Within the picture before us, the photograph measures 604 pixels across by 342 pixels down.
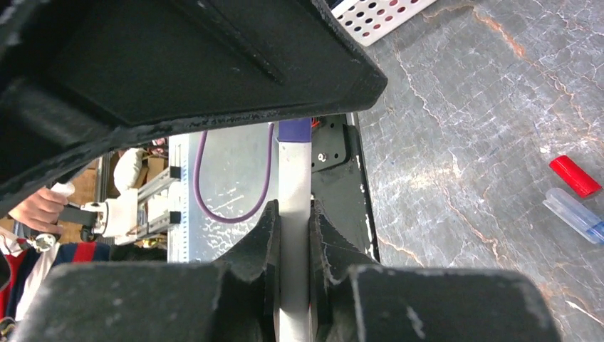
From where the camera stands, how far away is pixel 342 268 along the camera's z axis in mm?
73

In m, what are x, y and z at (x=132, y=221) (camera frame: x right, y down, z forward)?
(-0.474, 0.140, 0.862)

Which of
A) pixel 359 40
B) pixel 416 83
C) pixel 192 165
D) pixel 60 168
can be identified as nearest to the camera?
pixel 60 168

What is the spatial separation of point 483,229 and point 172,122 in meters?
0.27

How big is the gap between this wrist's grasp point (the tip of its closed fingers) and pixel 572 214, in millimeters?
199

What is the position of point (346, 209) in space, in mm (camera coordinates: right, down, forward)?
(54, 45, 363)

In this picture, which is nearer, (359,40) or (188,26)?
(188,26)

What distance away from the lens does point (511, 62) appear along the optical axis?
255mm

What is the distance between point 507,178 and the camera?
24.9 centimetres

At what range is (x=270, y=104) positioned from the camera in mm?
87

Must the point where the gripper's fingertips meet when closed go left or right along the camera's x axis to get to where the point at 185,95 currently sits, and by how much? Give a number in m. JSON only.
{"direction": "left", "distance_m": 0.027}

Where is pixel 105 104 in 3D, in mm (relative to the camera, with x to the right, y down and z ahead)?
(-43, -15, 67)

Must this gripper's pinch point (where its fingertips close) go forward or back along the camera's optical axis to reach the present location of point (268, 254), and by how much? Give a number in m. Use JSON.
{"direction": "back", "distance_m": 0.066}

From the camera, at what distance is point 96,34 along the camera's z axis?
0.06m

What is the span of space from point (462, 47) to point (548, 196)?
152 millimetres

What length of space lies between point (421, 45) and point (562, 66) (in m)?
0.12

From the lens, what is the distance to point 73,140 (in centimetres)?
6.3

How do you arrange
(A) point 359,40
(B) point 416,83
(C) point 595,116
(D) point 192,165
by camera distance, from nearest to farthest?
(C) point 595,116, (B) point 416,83, (A) point 359,40, (D) point 192,165

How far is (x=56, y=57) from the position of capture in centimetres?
6.1

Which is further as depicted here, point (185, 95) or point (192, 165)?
point (192, 165)

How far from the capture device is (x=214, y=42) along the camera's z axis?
0.08 metres

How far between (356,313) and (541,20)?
1.024 ft

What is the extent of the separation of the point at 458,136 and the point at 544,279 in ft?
0.43

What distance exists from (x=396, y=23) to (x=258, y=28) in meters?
0.30

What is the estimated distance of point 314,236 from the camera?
98mm

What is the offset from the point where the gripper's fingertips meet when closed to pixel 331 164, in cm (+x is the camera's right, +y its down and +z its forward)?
(4.0, -2.5, 23.0)
